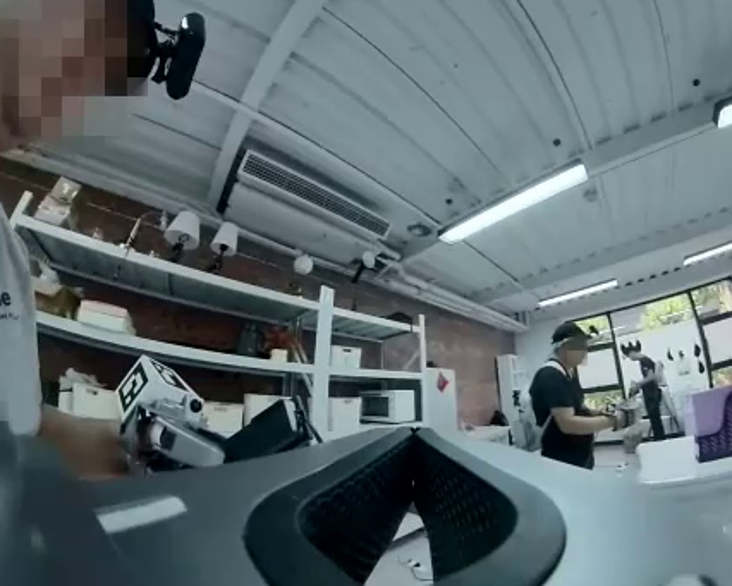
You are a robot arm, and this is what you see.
- Which is nearer in depth, pixel <416, 373> or pixel <628, 322>?
(1) pixel <416, 373>
(2) pixel <628, 322>
- (1) pixel <416, 373>
- Check whether pixel <452, 160> lies at a greater depth than pixel <597, 365>.
(1) Yes
(2) No
- (2) No
- Estimate the camera's range to pixel <622, 286>.
(1) 3 feet
(2) 11 feet
(3) 6 feet
- (2) 11 feet
- Determine whether pixel <378, 205> is located at a distance greater than 6 feet from the camera.
(1) Yes
(2) No
- (1) Yes
